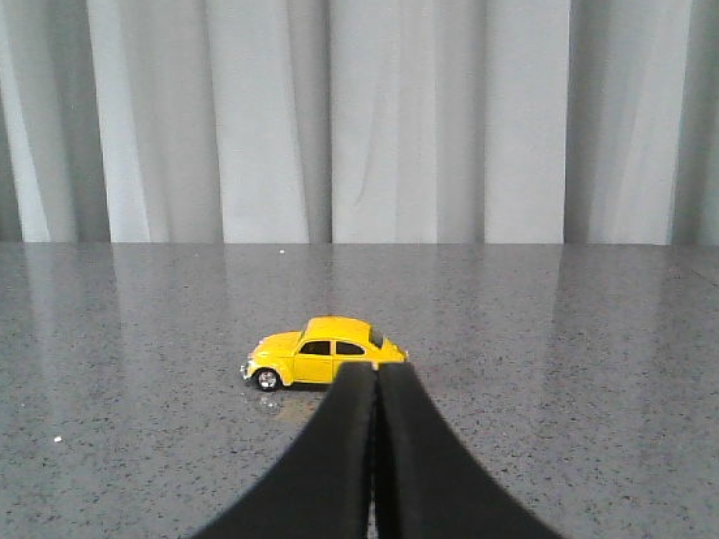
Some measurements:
Need to know the nearer one: the spot at (357, 227) or the spot at (298, 439).
Answer: the spot at (298, 439)
how far between the spot at (357, 227) and the spot at (358, 345)
Answer: approximately 0.366 m
Let me know the depth of the spot at (408, 164).
Answer: approximately 0.742 m
Work out how far the spot at (491, 4) is from the camera's viewpoint.
Answer: approximately 0.686 m
What distance separates the spot at (358, 345) from the camera?
Answer: approximately 0.417 m
What's the distance from my viewpoint to the spot at (575, 173)?
Answer: approximately 0.766 m
Work out how far the spot at (116, 46) is from the camera's viewpoint.
Answer: approximately 0.713 m
